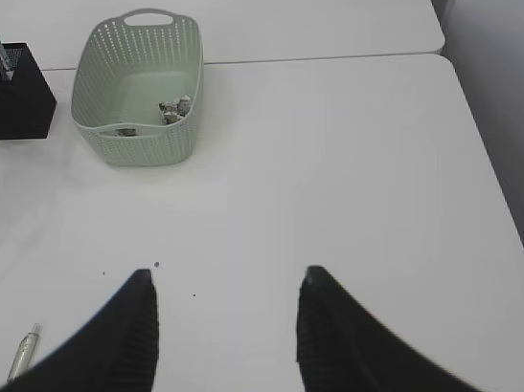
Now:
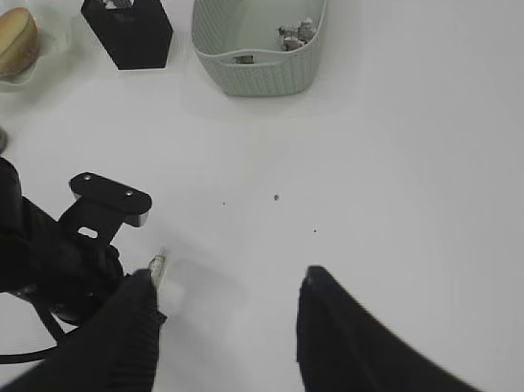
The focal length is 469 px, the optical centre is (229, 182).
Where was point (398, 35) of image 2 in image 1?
[266, 113]
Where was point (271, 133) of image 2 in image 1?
[153, 201]
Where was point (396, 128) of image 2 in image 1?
[265, 195]
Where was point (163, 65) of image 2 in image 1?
[45, 136]
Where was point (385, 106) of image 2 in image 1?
[256, 175]
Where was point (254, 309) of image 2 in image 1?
hidden
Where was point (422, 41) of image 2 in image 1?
[286, 118]
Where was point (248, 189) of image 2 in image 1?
[129, 257]
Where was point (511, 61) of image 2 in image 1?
[357, 136]
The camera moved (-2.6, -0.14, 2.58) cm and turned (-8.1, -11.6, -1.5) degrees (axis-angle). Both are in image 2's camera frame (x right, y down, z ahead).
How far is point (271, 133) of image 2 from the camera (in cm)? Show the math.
Same point in image 1: (153, 201)
Lens distortion: small
Corrected for the turn = (153, 201) rotated by (8.1, 11.6, 1.5) degrees = (249, 134)
Shift in x = 249 − 271 = -22 px
Pixels from centre = 249 − 229 = 20 px
Depth = (focal length × move right − pixels from centre × move ahead) ÷ shift = (469 × (-2.6) − 20 × 2.58) ÷ (-22) = (-1219.4 − 51.6) ÷ (-22) = -1271 ÷ (-22) = 57.8 cm
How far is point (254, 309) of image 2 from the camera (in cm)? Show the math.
Same point in image 1: hidden, so can't triangulate
Depth ≈ 47.7 cm
